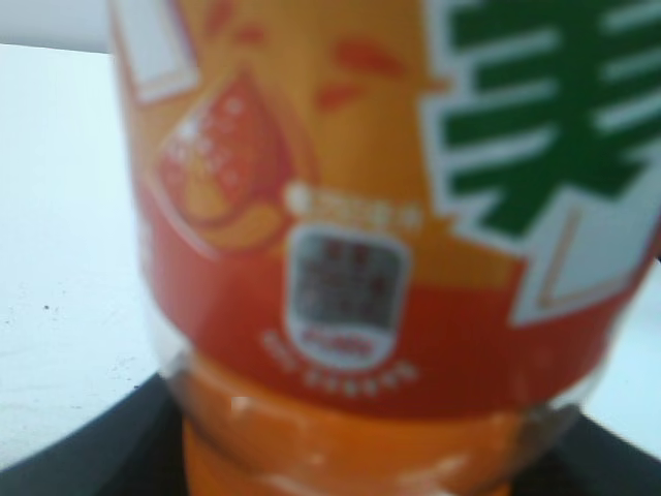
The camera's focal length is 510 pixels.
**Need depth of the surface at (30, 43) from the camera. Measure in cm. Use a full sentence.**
Looking through the camera, the surface at (30, 43) is about 41.1 cm away.

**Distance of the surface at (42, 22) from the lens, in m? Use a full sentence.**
The surface at (42, 22) has a depth from the camera of 0.405 m.

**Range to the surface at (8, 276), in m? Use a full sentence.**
Along the camera's viewing axis, the surface at (8, 276) is 0.196 m out.

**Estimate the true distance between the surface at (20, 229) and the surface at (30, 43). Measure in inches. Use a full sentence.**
The straight-line distance between the surface at (20, 229) and the surface at (30, 43) is 10.6 in.

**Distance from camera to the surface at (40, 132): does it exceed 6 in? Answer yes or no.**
yes

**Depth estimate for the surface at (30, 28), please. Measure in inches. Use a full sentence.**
The camera is separated from the surface at (30, 28) by 16.1 in.

